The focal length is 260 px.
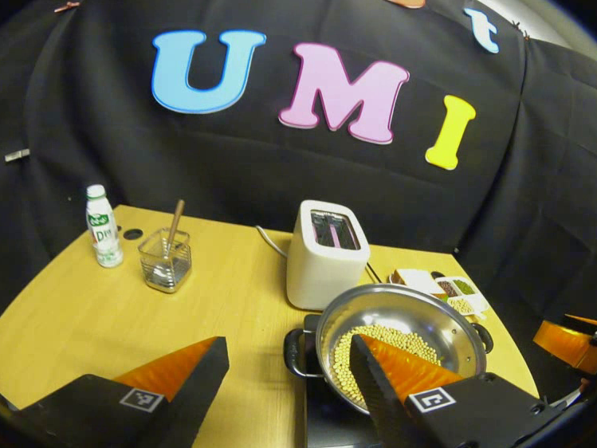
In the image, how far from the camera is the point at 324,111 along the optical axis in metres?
0.672

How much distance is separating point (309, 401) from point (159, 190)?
78.8 cm

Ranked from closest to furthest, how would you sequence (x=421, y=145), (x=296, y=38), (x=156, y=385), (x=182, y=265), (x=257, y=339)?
1. (x=156, y=385)
2. (x=257, y=339)
3. (x=182, y=265)
4. (x=296, y=38)
5. (x=421, y=145)

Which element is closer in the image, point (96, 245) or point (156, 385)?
point (156, 385)

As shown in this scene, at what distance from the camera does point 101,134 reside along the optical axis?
0.607 m

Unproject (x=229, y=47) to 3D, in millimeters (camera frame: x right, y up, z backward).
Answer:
(-191, 568, -544)

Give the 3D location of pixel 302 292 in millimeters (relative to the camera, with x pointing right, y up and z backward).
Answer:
(7, -140, -454)

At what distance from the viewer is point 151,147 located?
68.2cm

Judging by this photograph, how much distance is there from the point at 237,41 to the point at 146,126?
15.70 inches

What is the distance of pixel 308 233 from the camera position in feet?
1.455

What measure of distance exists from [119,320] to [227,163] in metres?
0.579

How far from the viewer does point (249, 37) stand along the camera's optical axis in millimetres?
531

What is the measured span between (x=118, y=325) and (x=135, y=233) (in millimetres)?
331

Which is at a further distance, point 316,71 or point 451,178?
point 451,178

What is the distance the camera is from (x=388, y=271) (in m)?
0.603

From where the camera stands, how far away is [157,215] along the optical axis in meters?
0.700

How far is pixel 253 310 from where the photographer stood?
0.461 meters

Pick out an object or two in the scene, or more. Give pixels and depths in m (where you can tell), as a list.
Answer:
- white toaster (329, 261): 0.404 m
- steel pot (409, 314): 0.377 m
- wooden table (98, 324): 0.325 m
- utensil holder (166, 261): 0.426 m
- black induction cooktop (331, 421)
- small bottle (102, 226): 0.412 m
